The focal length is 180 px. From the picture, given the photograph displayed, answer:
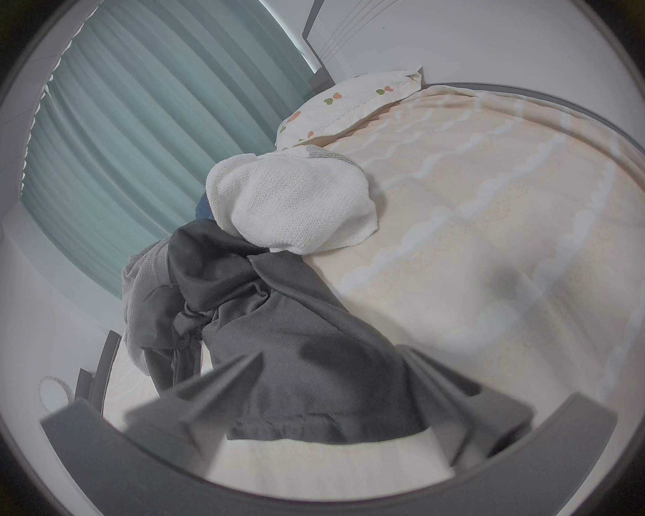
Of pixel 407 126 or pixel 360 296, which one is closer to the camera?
pixel 360 296

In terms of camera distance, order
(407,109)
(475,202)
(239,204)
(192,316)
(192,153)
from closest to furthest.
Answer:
1. (475,202)
2. (239,204)
3. (192,316)
4. (407,109)
5. (192,153)

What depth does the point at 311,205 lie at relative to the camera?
135 mm

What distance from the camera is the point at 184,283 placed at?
0.14m

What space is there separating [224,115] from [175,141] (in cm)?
40.4

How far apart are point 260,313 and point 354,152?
280mm

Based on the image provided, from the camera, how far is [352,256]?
14.9 cm

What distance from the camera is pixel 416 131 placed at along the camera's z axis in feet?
0.72

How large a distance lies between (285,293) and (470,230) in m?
0.14

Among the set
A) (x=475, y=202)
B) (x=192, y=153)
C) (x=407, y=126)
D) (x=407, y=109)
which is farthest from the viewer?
(x=192, y=153)

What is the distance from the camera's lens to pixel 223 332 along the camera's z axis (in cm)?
12.2

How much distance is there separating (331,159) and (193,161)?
142.1 centimetres

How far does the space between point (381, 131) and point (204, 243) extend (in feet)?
1.13

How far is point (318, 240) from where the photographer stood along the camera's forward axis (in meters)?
0.14

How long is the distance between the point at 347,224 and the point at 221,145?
4.493 feet

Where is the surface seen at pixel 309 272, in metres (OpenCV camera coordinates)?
(-0.011, 0.012, 0.147)

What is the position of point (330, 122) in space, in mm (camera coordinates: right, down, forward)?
(19, -311, 353)

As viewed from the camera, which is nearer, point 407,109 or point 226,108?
point 407,109

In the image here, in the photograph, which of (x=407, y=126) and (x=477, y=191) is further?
(x=407, y=126)

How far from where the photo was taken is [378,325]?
0.10 m

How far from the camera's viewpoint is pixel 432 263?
4.16 inches

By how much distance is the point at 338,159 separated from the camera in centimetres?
15.6

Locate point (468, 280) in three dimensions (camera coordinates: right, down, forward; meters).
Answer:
(0.085, 0.013, 0.086)
